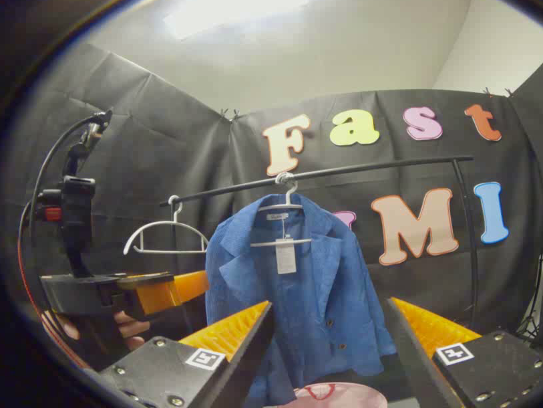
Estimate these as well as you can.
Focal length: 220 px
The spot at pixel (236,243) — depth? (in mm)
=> approximately 409 mm
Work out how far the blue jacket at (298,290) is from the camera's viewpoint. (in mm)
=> approximately 494 mm
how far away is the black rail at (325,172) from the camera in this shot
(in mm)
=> approximately 526 mm
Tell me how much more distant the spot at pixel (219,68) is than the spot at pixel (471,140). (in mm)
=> approximately 759 mm
